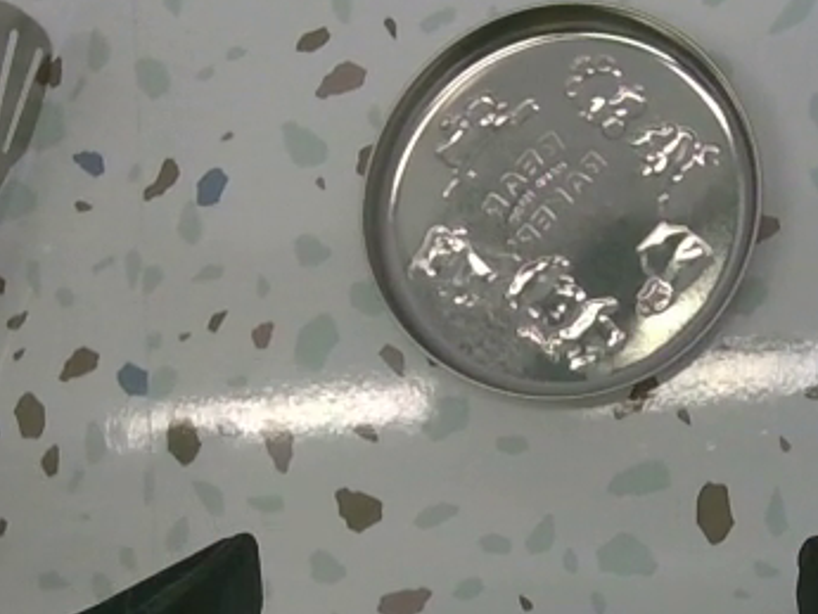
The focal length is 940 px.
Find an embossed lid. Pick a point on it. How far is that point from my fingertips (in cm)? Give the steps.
Where the fingertips would meet: pixel (527, 561), depth ~ 14.9 cm
Embossed lid: pixel (560, 197), depth ~ 32.7 cm
Forward = object depth - fingertip depth = 32.7 - 14.9 = 17.8 cm
Right of the fingertips ~ 1.0 cm
Down from the fingertips ~ -10.6 cm
Distance = sqrt(forward**2 + right**2 + down**2) = sqrt(17.8**2 + 1.0**2 + (-10.6)**2) = 20.7 cm
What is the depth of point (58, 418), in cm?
37.2
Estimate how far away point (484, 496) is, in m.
0.332
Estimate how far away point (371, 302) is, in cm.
34.4
